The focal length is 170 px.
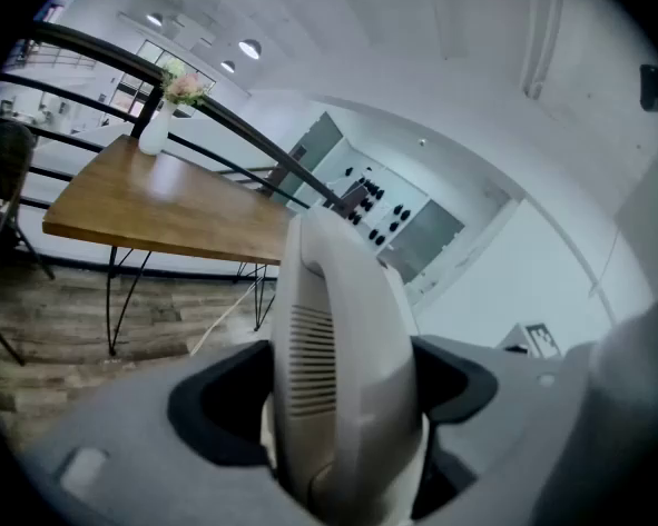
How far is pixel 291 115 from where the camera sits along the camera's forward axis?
3084 millimetres

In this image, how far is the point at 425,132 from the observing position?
1.64 m

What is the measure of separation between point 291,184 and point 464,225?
4.68 m

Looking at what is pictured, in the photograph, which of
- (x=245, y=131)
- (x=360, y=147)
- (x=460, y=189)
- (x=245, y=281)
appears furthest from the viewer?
(x=360, y=147)

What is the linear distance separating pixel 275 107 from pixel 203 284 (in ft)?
13.09

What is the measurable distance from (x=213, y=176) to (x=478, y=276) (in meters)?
2.30

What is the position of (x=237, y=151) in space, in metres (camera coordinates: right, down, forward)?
(-1.407, -1.695, 2.104)

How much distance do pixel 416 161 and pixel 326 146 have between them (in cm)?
252.2

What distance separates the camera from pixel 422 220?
3829 mm

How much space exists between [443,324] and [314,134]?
191.01 inches

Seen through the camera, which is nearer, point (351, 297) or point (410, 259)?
point (351, 297)

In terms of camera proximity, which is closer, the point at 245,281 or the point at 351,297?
the point at 351,297

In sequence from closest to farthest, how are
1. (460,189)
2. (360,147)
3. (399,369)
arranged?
(399,369), (460,189), (360,147)

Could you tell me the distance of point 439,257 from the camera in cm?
365.3

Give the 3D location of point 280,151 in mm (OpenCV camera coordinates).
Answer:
(-395, -885, 1162)

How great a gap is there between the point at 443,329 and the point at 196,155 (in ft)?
11.92

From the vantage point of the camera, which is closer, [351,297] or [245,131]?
[351,297]

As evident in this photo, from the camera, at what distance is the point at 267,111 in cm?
284.2

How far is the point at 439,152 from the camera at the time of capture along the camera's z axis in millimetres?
3197

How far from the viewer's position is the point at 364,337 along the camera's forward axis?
7.0 centimetres

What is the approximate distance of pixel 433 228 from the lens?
12.179 feet

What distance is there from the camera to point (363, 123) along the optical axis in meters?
4.07

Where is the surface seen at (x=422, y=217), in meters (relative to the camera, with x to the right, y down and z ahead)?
(2.361, -1.151, 3.822)
